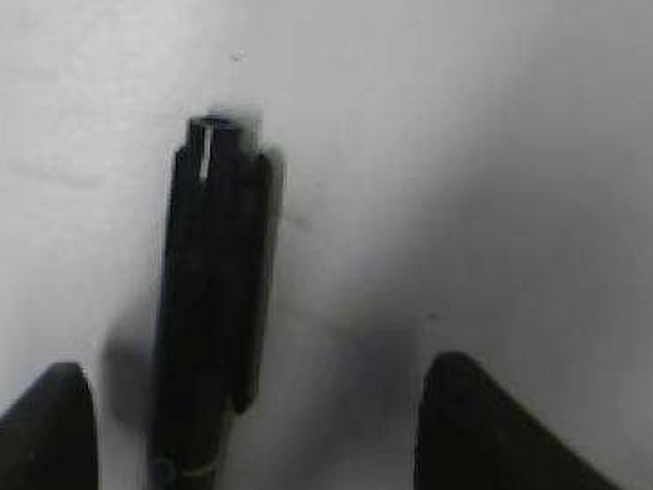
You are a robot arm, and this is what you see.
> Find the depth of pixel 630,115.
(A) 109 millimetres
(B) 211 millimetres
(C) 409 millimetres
A
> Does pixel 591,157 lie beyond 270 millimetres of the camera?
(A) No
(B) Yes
A
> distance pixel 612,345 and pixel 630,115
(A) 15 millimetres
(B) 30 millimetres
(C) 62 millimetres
B
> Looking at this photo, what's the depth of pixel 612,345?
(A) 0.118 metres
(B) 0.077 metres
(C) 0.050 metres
A
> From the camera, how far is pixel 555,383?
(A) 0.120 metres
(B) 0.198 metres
A
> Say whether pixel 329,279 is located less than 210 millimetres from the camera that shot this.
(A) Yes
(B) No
A
